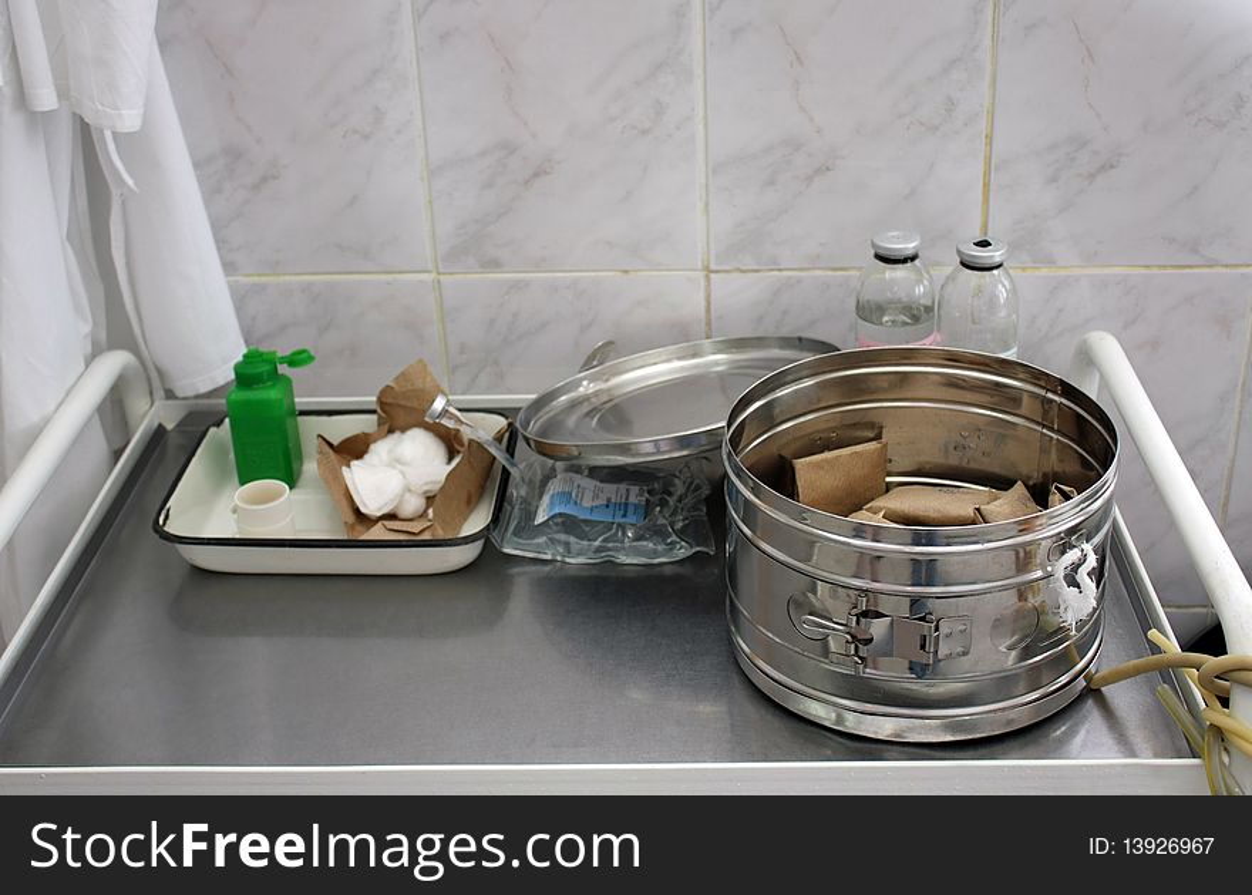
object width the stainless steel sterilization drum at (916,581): 0.7 feet
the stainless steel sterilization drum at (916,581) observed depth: 3.8 feet
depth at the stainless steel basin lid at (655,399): 4.6 feet
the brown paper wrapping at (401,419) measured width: 0.4 feet
